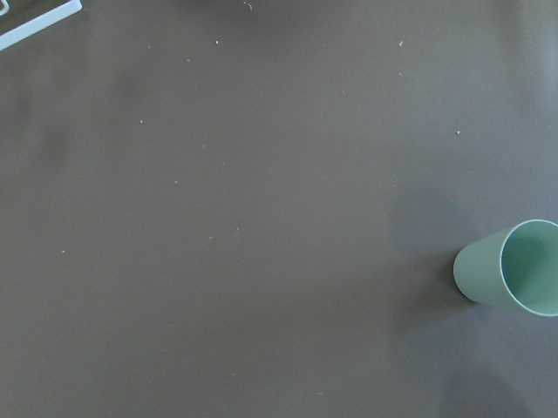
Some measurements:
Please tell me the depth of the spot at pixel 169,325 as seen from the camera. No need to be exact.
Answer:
340 mm
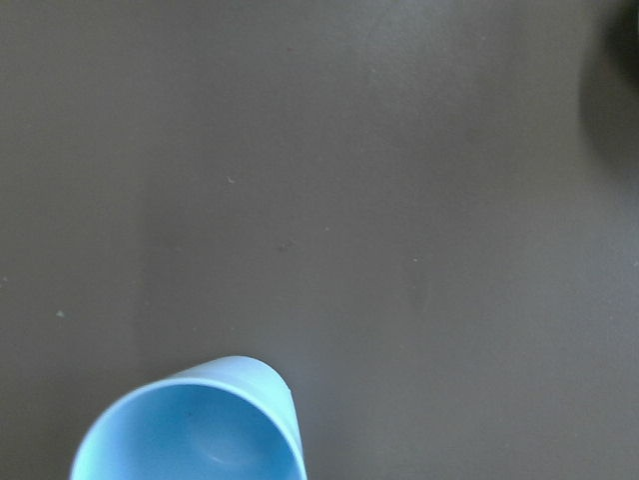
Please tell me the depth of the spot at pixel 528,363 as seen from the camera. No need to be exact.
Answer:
231 mm
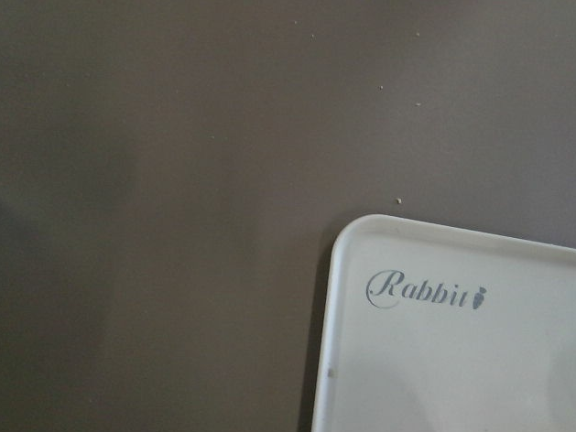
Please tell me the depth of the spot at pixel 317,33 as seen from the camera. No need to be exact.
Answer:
347 mm
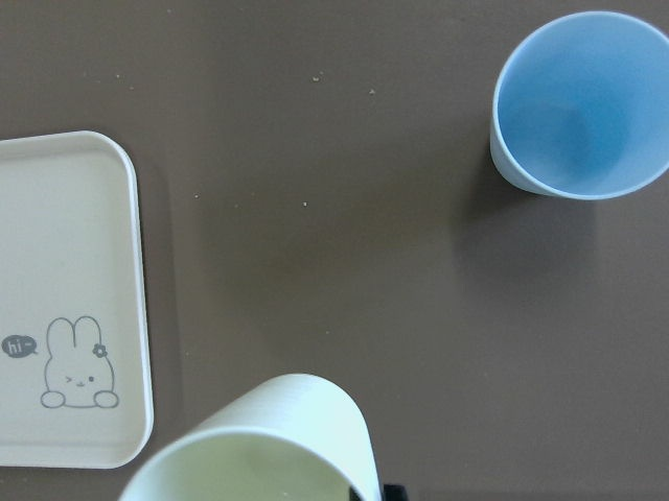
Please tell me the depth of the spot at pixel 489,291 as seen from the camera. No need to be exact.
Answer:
282 mm
